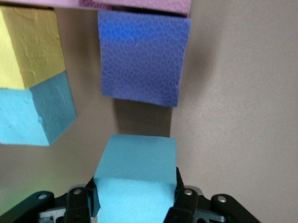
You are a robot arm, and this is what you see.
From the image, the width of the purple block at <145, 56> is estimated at 5.6 centimeters.
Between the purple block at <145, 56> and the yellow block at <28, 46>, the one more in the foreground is the purple block.
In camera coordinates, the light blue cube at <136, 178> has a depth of 12.7 centimeters.
